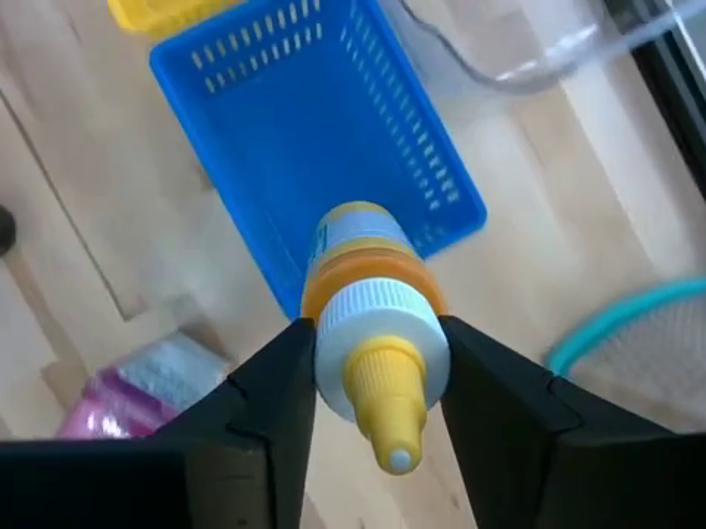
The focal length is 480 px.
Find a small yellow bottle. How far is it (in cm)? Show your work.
Position in the image: (374, 300)
Endpoints: (317, 350), (438, 325)
Size in the image = √((438 - 317)² + (350 - 325)²) = 124 px
Actual size ≈ 2.3 cm
Depth = focal length × actual size / size in the image = 480 × 2.3 / 124 = 8.9 cm
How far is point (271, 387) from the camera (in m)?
0.07
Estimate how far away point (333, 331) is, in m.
0.09
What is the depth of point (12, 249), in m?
0.28
